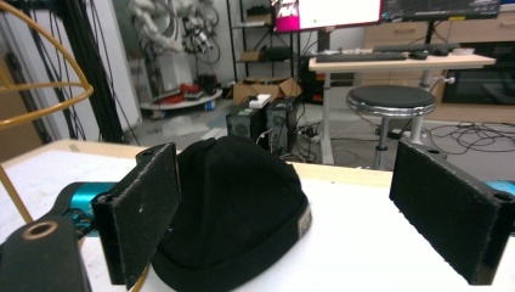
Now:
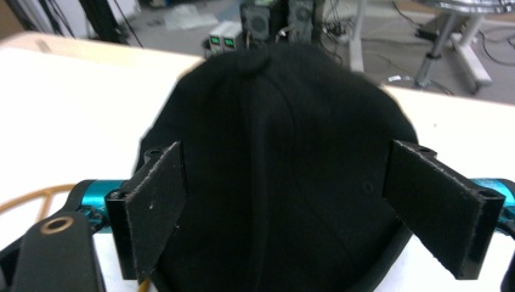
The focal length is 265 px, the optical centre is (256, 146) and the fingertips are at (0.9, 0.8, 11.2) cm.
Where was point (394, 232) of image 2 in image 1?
[281, 225]
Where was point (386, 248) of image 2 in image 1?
[276, 231]
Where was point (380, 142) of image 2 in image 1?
[275, 180]
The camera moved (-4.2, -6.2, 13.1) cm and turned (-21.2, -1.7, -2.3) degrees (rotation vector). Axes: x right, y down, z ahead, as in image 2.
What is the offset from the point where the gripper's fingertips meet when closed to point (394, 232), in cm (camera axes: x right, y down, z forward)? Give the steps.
Same point in image 1: (281, 225)
Lens distortion: small
Corrected for the turn = (281, 225) rotated by (21.2, 1.7, 2.3) degrees = (287, 126)
Parallax in x = 287 − 394 = -107 px
Pixels from centre = 287 − 256 = 31 px
Depth = (focal length × move right − pixels from centre × move ahead) ÷ parallax = (265 × (-4.2) − 31 × 13.1) ÷ (-107) = (-1113 − 406.1) ÷ (-107) = -1519.1 ÷ (-107) = 14.2 cm
Right of the camera = (x − centre x) × depth ÷ focal length = (394 − 256) × 14.2 ÷ 265 = 7.4 cm
Down from the camera = (y − centre y) × depth ÷ focal length = (232 − 146) × 14.2 ÷ 265 = 4.6 cm
Offset = (right, down, depth) − fingertips = (7.4, 4.6, 14.2) − (0.9, 0.8, 11.2) = (6.5, 3.8, 3.0) cm
Between the fingers? no
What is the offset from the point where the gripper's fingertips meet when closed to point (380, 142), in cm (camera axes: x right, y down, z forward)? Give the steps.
Same point in image 1: (275, 180)
Lens distortion: small
Corrected for the turn = (275, 180) rotated by (21.2, 1.7, 2.3) degrees = (284, 81)
Parallax in x = 284 − 380 = -96 px
Pixels from centre = 284 − 256 = 28 px
Depth = (focal length × move right − pixels from centre × move ahead) ÷ parallax = (265 × (-4.2) − 28 × 13.1) ÷ (-96) = (-1113 − 366.8) ÷ (-96) = -1479.8 ÷ (-96) = 15.4 cm
Right of the camera = (x − centre x) × depth ÷ focal length = (380 − 256) × 15.4 ÷ 265 = 7.2 cm
Down from the camera = (y − centre y) × depth ÷ focal length = (142 − 146) × 15.4 ÷ 265 = -0.2 cm
Offset = (right, down, depth) − fingertips = (7.2, -0.2, 15.4) − (0.9, 0.8, 11.2) = (6.3, -1.0, 4.2) cm
Between the fingers? no
